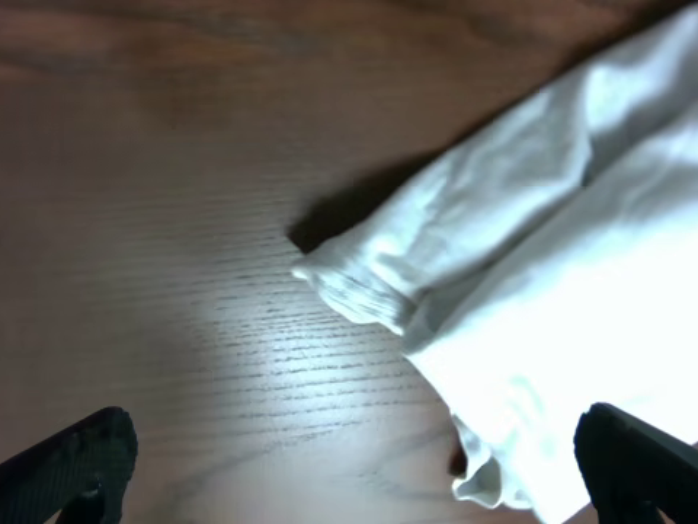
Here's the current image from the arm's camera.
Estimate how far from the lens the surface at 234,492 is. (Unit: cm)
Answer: 25.3 centimeters
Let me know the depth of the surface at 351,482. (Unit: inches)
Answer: 10.4 inches
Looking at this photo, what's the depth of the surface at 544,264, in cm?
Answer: 18.2 centimeters
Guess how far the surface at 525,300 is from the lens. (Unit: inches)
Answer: 7.2 inches
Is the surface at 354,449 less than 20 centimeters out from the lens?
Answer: no
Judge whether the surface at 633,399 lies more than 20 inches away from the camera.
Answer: no
